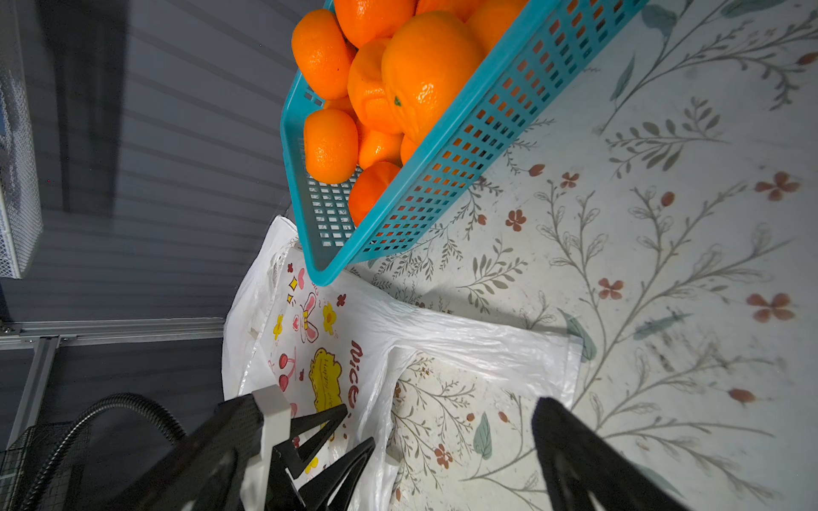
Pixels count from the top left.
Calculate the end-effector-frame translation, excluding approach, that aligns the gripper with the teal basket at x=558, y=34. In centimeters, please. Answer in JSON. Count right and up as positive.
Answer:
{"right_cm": 9.0, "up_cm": 11.8}
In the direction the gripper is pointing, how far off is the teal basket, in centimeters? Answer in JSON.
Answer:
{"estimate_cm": 13.5}
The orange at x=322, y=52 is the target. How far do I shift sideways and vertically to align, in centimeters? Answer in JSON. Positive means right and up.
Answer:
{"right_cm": -7.5, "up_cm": 12.5}
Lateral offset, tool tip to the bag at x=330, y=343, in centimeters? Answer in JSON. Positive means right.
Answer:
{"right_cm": -8.3}
